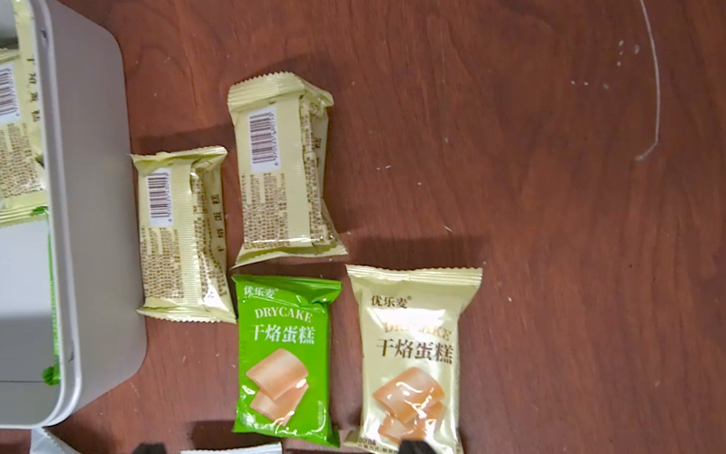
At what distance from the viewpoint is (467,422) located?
20.7 cm

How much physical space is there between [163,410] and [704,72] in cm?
27.9

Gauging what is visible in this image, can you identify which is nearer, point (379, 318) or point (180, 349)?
point (379, 318)

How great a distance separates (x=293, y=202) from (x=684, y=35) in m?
0.166

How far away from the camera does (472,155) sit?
203mm

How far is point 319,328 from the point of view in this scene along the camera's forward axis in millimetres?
197

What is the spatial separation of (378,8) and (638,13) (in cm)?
10.3

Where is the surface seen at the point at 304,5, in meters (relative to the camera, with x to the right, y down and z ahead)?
(-0.029, -0.099, 0.208)

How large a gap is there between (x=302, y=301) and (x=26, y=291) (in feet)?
0.545

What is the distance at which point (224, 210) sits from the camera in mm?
214

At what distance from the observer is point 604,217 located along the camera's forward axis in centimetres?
20.0

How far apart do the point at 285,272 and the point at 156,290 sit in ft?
0.210

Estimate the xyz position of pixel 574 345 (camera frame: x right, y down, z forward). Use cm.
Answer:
(8.6, 4.6, 20.2)

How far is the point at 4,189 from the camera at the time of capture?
192 millimetres

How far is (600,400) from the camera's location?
0.202 m

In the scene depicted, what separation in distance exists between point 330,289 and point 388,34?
11.2 centimetres

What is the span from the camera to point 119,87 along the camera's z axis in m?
0.212

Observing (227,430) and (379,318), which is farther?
(227,430)

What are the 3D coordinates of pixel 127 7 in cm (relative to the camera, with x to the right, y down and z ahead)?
(-12.7, -11.0, 21.7)

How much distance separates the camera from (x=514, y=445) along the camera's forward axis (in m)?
0.205
